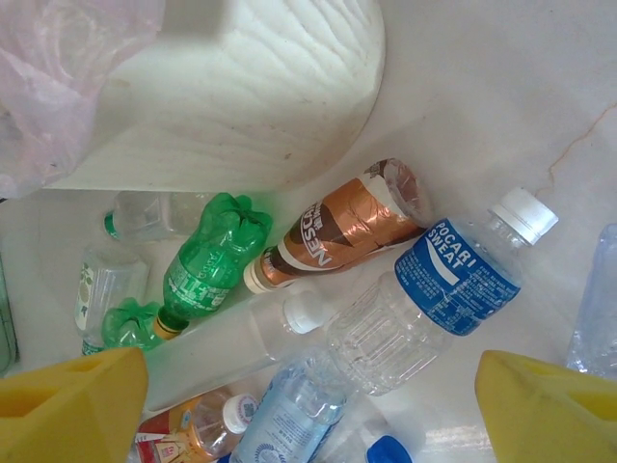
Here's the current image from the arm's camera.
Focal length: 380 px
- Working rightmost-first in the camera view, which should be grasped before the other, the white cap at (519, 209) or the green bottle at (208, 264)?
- the white cap
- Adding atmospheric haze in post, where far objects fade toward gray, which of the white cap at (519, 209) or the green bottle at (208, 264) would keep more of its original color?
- the white cap
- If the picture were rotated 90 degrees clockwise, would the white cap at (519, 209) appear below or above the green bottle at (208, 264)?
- below
